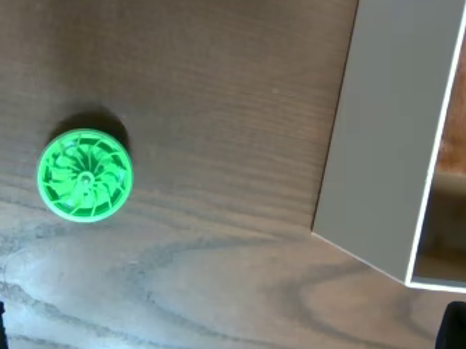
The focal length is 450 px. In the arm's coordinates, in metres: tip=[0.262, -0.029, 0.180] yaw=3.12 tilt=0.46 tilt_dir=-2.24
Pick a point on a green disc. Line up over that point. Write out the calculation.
Green disc: at (83, 177)
Going straight down, the gripper lands at: (127, 199)
Offset right in the picture ≈ -0.024 m
Offset up in the picture ≈ 0.012 m
Picture right, in the arm's axes = (cos(yaw), sin(yaw)) = (cos(3.12), sin(3.12)) = (-1.000, 0.022)
Picture up, in the arm's axes = (-sin(yaw), cos(yaw)) = (-0.022, -1.000)
Move = offset right × picture right + offset up × picture up = -0.024 × (-1.000, 0.022) + 0.012 × (-0.022, -1.000) = (0.024, -0.013) m
Target = tip + move = (0.262, -0.029) + (0.024, -0.013) = (0.286, -0.042) m
Distance to move = √(0.024² + (-0.013)²) = 0.027 m
Already lined up (within 0.02 m)? 0.027 ≥ 0.02, so no
